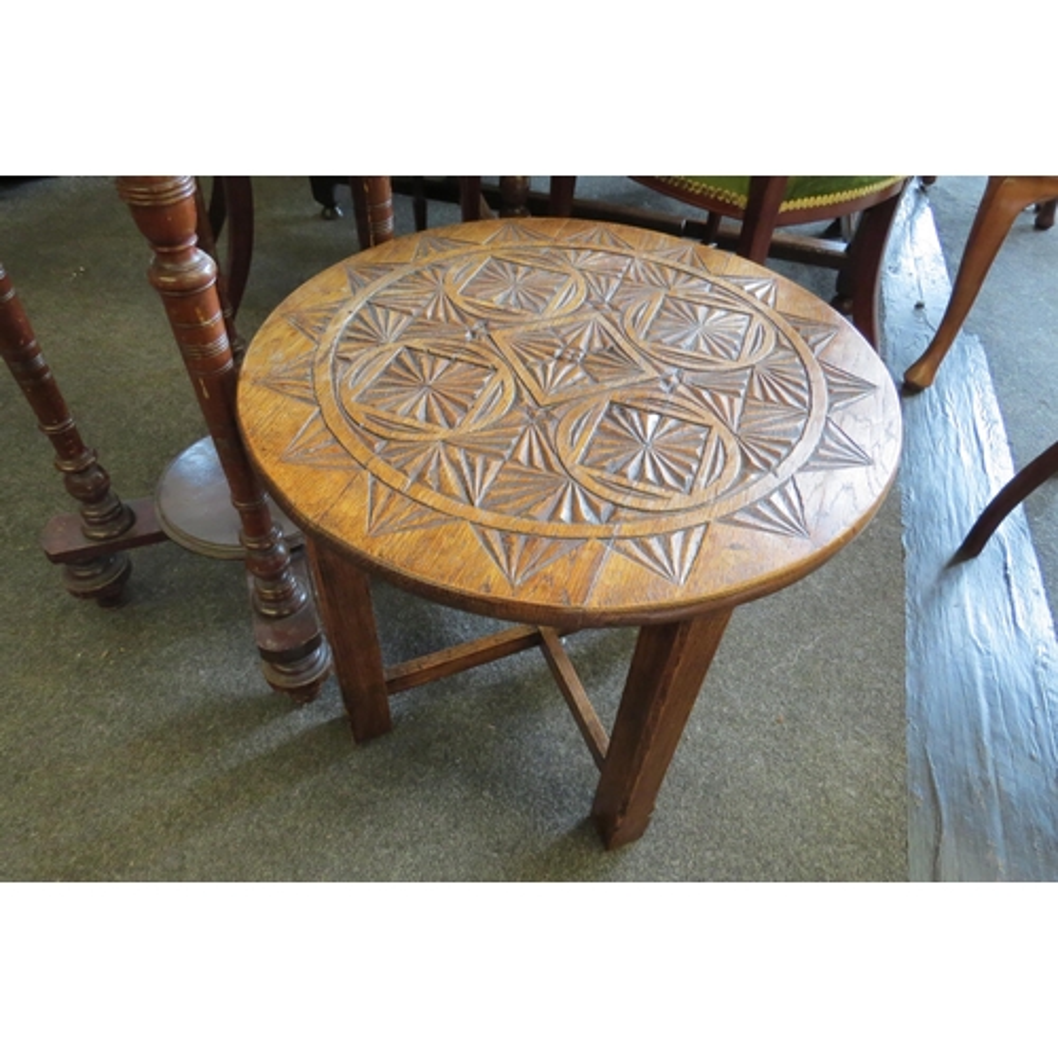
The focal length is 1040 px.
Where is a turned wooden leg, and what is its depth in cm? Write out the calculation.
Pixel: (216, 405)
Opposite edges: (153, 176), (309, 697)
Apparent size = √((309 - 153)² + (697 - 176)²) = 544 px
Real size ≈ 52.0 cm
Depth = focal length · real size / apparent size = 1040 · 52.0 / 544 = 99.4 cm
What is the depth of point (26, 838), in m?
1.211
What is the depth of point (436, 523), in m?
0.845
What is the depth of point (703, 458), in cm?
89.7
